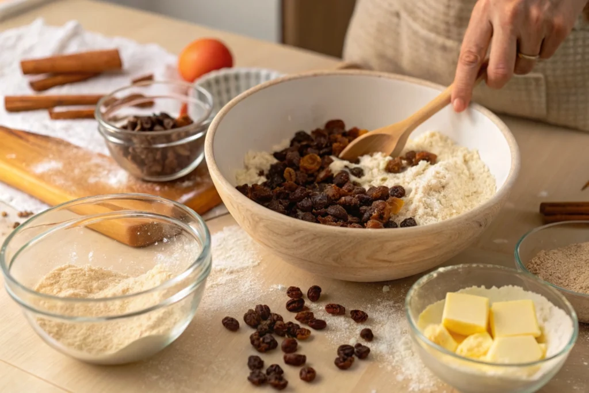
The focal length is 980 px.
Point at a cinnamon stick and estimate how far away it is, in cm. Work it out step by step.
Pixel: (75, 63)
Endpoints: (20, 67), (119, 59)
Size in the image = √((119 − 20)² + (67 − 59)²) = 99 px
Actual size ≈ 12.2 cm
Depth = focal length × actual size ÷ size in the image = 980 × 12.2 ÷ 99 = 120.8 cm
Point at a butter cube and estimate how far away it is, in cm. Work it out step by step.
Pixel: (514, 350)
Endpoints: (487, 353), (541, 349)
Size in the image = √((541 − 487)² + (353 − 349)²) = 54 px
Actual size ≈ 3.9 cm
Depth = focal length × actual size ÷ size in the image = 980 × 3.9 ÷ 54 = 70.8 cm
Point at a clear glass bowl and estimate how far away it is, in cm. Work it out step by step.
Pixel: (156, 144)
Endpoints: (98, 125), (205, 130)
Size in the image = √((205 − 98)² + (130 − 125)²) = 107 px
Actual size ≈ 10.9 cm
Depth = focal length × actual size ÷ size in the image = 980 × 10.9 ÷ 107 = 99.8 cm
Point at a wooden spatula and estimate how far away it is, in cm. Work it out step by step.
Pixel: (398, 129)
Endpoints: (343, 159), (485, 76)
Size in the image = √((485 − 343)² + (159 − 76)²) = 164 px
Actual size ≈ 15.4 cm
Depth = focal length × actual size ÷ size in the image = 980 × 15.4 ÷ 164 = 92.0 cm
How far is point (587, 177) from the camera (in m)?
0.982
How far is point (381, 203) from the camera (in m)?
0.827
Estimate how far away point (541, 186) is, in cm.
96.8
